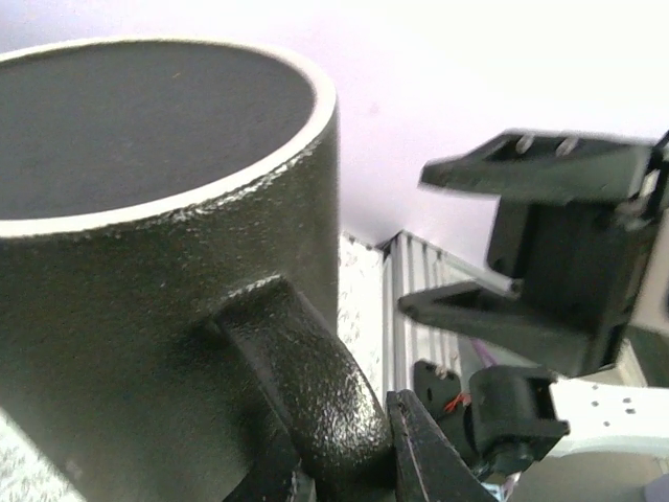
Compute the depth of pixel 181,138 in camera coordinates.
80 millimetres
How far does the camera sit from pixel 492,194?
161 millimetres
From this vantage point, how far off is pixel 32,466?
311 millimetres
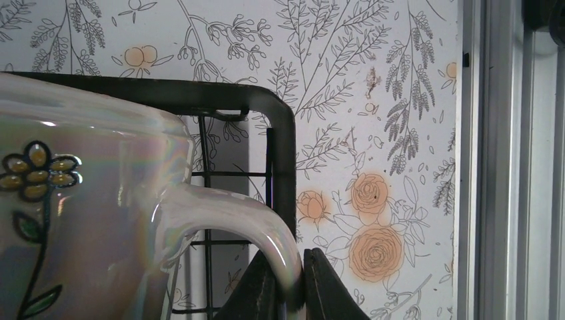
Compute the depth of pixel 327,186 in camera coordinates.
184 millimetres
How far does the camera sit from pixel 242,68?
171 millimetres
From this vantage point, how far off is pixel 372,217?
191 millimetres
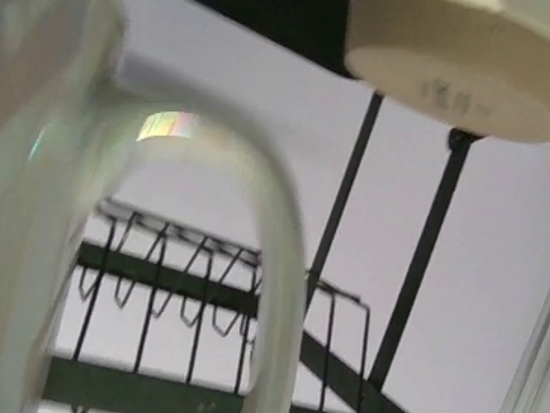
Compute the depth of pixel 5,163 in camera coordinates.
92 millimetres
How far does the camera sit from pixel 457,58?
207 millimetres
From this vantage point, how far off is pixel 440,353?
750 millimetres
